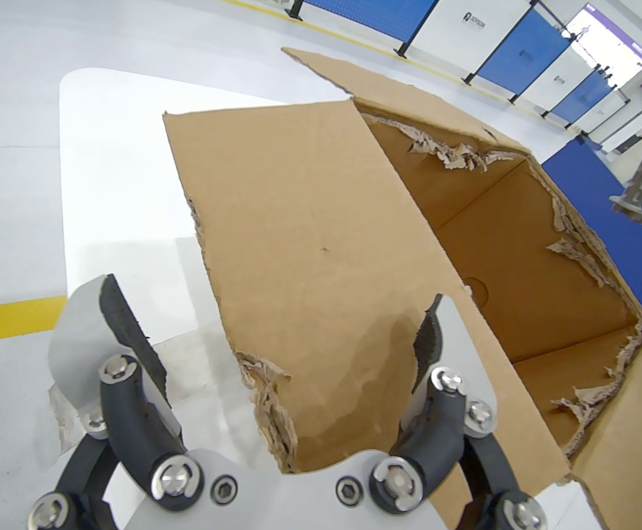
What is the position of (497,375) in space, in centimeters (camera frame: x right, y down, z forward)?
(7.8, 4.9, 13.5)

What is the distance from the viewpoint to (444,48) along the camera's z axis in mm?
3697

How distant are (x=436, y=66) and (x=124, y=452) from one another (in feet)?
15.605

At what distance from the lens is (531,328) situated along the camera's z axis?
37.8cm

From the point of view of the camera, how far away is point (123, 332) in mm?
80

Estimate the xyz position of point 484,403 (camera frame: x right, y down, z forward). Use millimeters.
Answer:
(45, 38, 83)

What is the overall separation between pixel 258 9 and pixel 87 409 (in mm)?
3212

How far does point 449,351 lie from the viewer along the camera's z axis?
3.81 inches

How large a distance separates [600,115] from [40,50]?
8003 millimetres

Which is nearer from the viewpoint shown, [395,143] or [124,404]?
[124,404]

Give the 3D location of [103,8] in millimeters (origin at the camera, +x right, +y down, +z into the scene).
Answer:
(-1207, -1454, 1508)

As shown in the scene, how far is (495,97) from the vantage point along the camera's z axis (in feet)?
15.139

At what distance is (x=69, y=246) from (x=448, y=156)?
0.335m

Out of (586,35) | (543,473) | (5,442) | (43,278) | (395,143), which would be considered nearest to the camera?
(543,473)

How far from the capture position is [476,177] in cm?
35.8

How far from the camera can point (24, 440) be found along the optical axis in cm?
55.0

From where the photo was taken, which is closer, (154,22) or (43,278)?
(43,278)

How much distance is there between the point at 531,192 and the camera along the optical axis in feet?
1.223

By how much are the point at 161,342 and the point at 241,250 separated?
0.472ft

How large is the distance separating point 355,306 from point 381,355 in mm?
22

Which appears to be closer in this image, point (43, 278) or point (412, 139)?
point (412, 139)

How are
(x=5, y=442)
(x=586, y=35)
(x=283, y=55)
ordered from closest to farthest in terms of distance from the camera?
(x=5, y=442) → (x=283, y=55) → (x=586, y=35)

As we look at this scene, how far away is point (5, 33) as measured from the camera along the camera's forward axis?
1091mm
